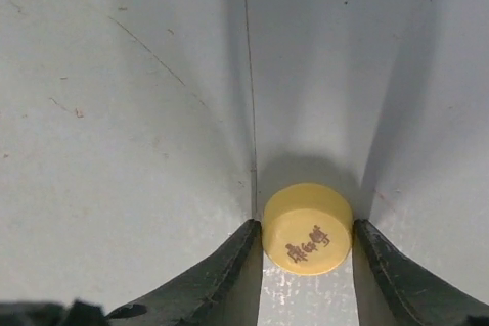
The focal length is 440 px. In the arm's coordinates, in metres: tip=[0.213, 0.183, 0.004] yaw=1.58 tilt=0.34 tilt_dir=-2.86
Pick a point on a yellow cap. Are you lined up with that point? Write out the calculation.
Yellow cap: pixel (309, 214)
Where the gripper would land: (306, 229)
Offset right in the picture ≈ 0.002 m
Offset up in the picture ≈ 0.014 m
Picture right, in the arm's axes = (cos(yaw), sin(yaw)) = (cos(1.58), sin(1.58)) = (-0.009, 1.000)
Picture up, in the arm's axes = (-sin(yaw), cos(yaw)) = (-1.000, -0.009)
Move = offset right × picture right + offset up × picture up = 0.002 × (-0.009, 1.000) + 0.014 × (-1.000, -0.009) = (-0.014, 0.002) m
New position = tip + move = (0.213, 0.183) + (-0.014, 0.002) = (0.199, 0.185) m
Distance to move = √((-0.014)² + 0.002²) = 0.014 m
Lined up (within 0.02 m)? 0.014 < 0.02, so yes
